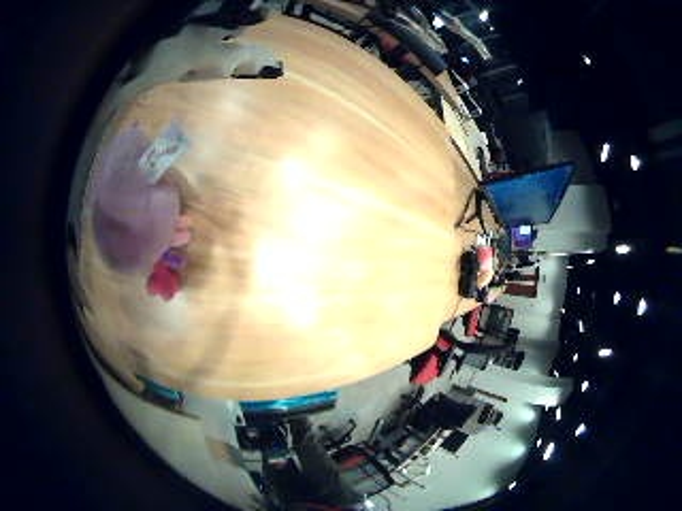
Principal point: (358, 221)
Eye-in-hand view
Q: depth of the wooden table at pixel (342, 213)
A: About 21.7 centimetres.
Q: How far is the point at (222, 154) from the wooden table at pixel (342, 213)?
A: About 16.6 centimetres.
Q: Roughly how far is the point at (440, 318) from the point at (433, 241) in the actual scene?
A: About 23.3 centimetres.
